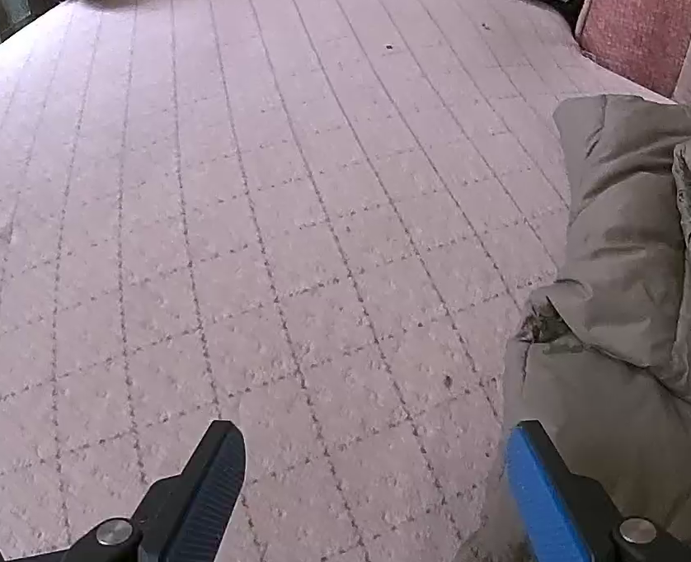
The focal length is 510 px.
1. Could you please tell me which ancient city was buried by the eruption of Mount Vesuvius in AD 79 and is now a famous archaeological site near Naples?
That city was Pompeii, though nearby Herculaneum was buried as well.
2. What is the distance between the camera and the point @ (651, 323)? Roughly is fine. Say it as you would aloud.
Six inches
3. Is the pink quilted bed cover @ (181, 209) less than 5 inches away from where the picture was taken? Yes or no?
No
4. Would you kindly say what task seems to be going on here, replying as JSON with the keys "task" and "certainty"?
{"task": "possibly handling or picking up the puffy fabric item", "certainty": "low"}
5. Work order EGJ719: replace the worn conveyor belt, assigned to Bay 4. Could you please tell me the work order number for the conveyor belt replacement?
The work order number is EGJ719.
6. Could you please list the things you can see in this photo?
There is a pale pink surface with a grid pattern, a puffy grey-brown fabric item, part of something reddish in a corner, and two gripper fingers.
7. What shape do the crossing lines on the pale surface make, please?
Roughly four-sided, diamond-like cells
